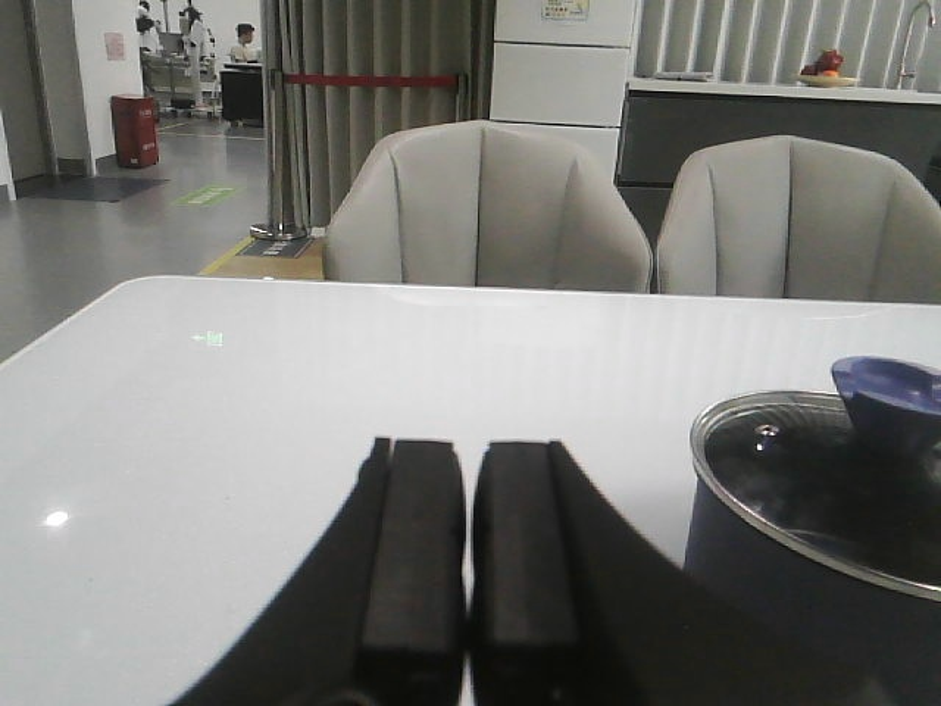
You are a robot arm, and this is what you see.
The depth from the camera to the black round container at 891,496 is 30.8 centimeters.
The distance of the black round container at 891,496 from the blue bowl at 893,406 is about 3.8 centimeters.
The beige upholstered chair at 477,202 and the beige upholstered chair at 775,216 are 47.1 centimeters apart.
